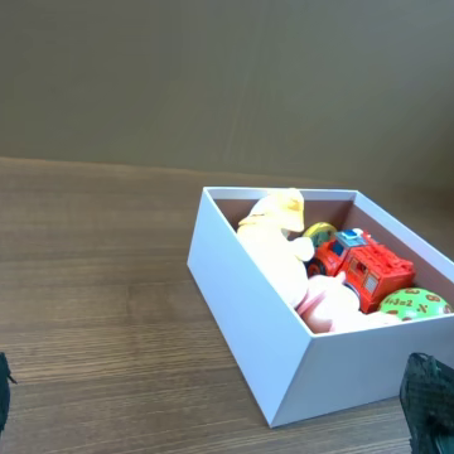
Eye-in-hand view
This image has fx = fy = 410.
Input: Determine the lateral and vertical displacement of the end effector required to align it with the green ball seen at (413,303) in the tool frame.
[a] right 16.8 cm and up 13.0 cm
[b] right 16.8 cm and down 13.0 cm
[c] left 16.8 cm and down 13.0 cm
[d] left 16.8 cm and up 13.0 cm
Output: [b]
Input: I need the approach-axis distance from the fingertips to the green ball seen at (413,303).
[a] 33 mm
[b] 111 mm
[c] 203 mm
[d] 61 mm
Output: [c]
